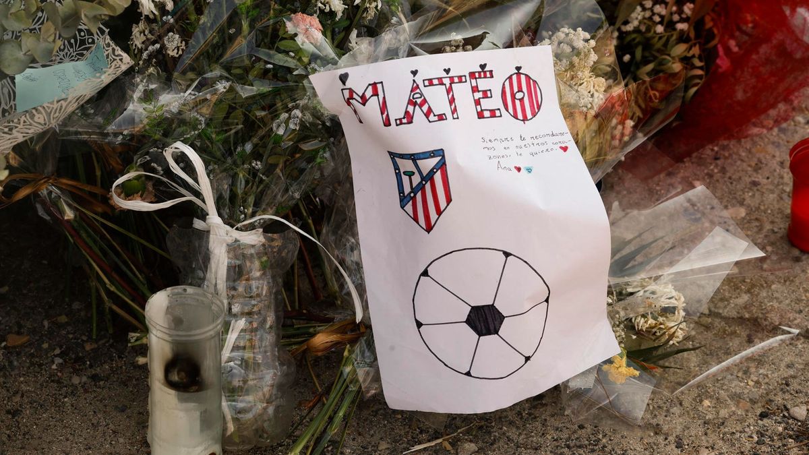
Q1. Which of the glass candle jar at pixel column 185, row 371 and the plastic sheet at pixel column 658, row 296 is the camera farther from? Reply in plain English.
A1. In terms of distance to the camera, between the glass candle jar at pixel column 185, row 371 and the plastic sheet at pixel column 658, row 296 the larger belongs to the plastic sheet.

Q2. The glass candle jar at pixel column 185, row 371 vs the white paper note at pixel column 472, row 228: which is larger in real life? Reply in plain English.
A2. Of the two objects, the white paper note at pixel column 472, row 228 and the glass candle jar at pixel column 185, row 371, the larger is the white paper note.

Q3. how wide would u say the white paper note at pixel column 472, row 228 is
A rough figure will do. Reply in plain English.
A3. From the image, the width of the white paper note at pixel column 472, row 228 is estimated at 19 centimeters.

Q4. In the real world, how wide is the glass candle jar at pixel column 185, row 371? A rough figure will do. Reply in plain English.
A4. The glass candle jar at pixel column 185, row 371 is approximately 5 centimeters in width.

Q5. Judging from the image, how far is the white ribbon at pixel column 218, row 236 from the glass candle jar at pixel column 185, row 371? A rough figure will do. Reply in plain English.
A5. From the white ribbon at pixel column 218, row 236 to the glass candle jar at pixel column 185, row 371 it is 11 centimeters.

